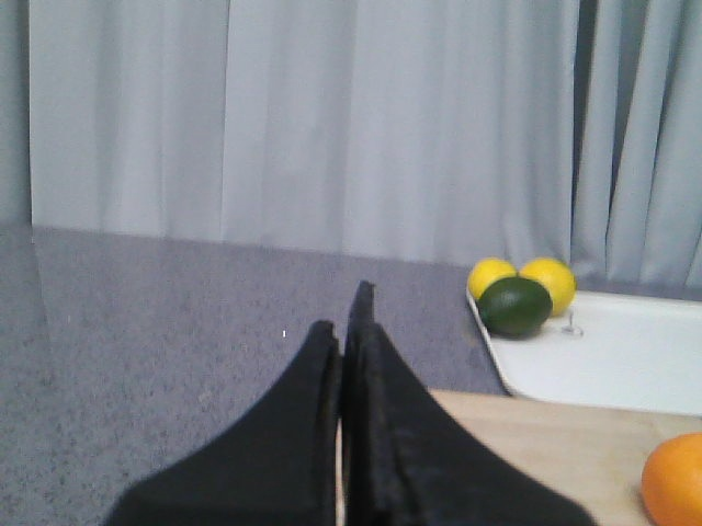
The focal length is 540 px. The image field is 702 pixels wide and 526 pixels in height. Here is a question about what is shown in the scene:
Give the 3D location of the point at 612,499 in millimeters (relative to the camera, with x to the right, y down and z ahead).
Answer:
(170, 170, 354)

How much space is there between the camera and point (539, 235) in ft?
2.64

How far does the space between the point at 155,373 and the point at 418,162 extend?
18.24 inches

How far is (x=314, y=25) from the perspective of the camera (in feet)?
2.40

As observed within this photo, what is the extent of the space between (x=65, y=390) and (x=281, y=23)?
526mm

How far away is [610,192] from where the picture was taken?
781 mm

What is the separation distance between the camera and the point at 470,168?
0.78 metres

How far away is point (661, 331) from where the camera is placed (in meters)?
0.64

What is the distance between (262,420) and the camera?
79 mm

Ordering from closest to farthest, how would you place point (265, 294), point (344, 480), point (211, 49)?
point (344, 480) < point (265, 294) < point (211, 49)

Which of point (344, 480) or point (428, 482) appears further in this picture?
point (344, 480)

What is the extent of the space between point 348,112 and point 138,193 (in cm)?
33.5

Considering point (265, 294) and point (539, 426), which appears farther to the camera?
point (265, 294)

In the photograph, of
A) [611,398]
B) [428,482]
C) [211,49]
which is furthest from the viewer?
[211,49]

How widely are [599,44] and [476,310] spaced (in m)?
0.39

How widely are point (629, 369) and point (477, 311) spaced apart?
0.517 ft

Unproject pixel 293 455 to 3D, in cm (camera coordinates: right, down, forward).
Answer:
(-0.7, 2.7, 6.7)

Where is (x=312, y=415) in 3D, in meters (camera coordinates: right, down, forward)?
(-0.006, 0.026, 0.079)

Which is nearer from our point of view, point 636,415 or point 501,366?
point 636,415

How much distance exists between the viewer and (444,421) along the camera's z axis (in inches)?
3.21

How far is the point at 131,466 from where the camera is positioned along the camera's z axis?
367 millimetres

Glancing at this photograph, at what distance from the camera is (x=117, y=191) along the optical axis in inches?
31.72

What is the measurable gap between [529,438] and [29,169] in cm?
76.8
